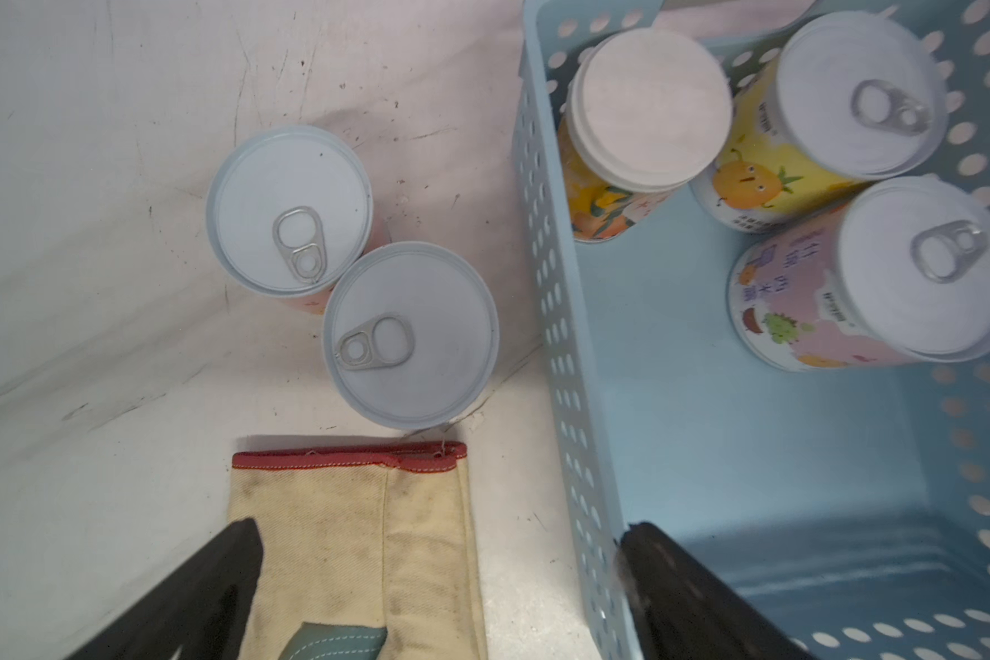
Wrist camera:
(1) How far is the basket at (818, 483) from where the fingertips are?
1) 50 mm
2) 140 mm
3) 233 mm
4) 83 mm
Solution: 3
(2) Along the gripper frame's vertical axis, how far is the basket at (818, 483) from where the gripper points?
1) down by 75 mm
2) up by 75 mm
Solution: 1
